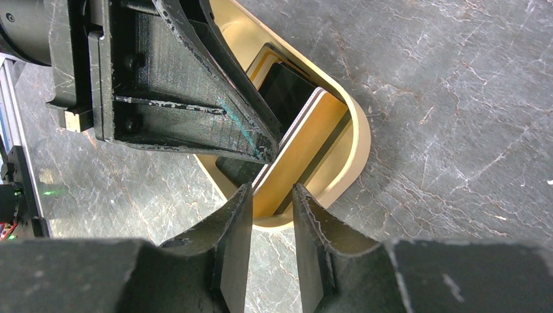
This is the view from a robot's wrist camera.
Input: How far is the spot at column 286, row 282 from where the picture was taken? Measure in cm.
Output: Roughly 20.6 cm.
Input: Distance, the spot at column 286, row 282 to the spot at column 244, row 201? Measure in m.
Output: I'd say 0.121 m.
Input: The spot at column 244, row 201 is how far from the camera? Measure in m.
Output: 0.112 m or so.
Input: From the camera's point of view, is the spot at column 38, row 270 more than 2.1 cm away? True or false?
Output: True
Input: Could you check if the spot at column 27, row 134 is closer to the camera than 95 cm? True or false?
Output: True
